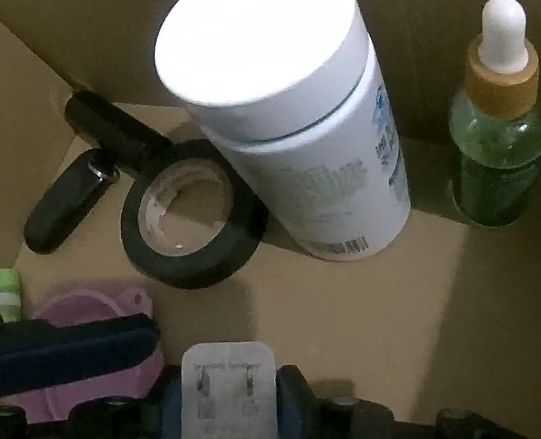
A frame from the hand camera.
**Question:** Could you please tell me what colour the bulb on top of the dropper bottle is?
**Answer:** White

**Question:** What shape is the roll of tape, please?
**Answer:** A round ring

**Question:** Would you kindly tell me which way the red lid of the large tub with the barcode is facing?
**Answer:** The lid of the large tub is actually white rather than red, and it is facing up towards the camera.

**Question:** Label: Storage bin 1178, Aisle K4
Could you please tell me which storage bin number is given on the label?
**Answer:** The label gives storage bin number 1178.

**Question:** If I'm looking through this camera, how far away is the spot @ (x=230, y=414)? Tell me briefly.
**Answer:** Close to 12.2 centimetres.

